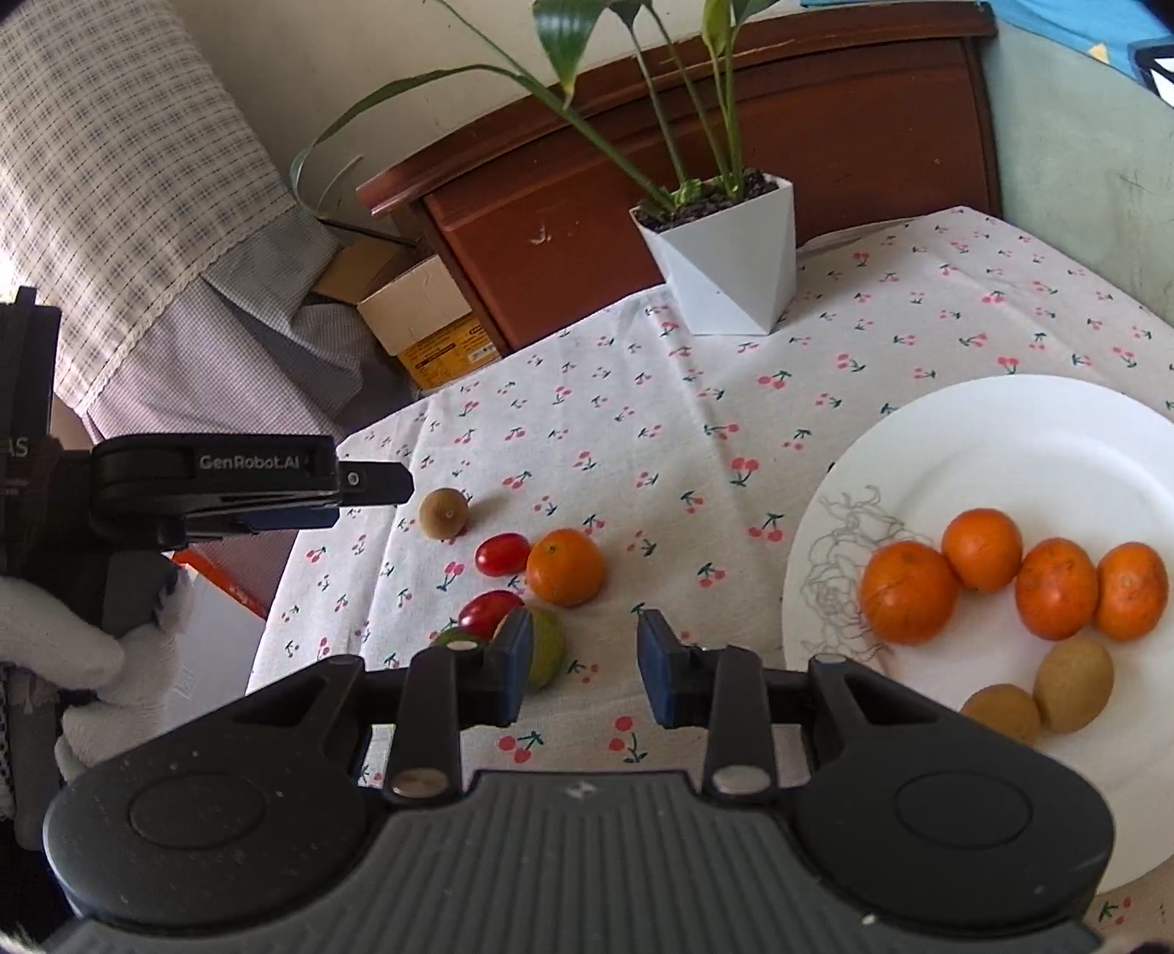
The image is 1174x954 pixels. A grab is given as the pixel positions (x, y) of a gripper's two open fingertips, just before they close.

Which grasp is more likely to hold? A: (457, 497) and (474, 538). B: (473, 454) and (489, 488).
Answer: A

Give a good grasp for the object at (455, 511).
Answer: [[434, 551], [472, 498]]

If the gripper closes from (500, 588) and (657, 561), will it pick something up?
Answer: Yes

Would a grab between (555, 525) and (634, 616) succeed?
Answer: Yes

